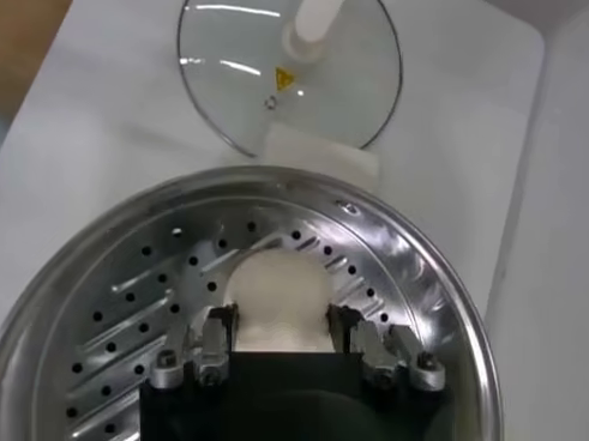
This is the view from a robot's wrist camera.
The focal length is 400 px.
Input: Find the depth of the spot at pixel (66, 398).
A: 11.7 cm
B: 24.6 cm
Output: B: 24.6 cm
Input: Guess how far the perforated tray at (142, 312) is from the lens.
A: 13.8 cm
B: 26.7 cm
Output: B: 26.7 cm
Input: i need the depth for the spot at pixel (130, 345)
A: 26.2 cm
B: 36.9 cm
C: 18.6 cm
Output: A: 26.2 cm
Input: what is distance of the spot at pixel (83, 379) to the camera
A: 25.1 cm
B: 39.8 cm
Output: A: 25.1 cm
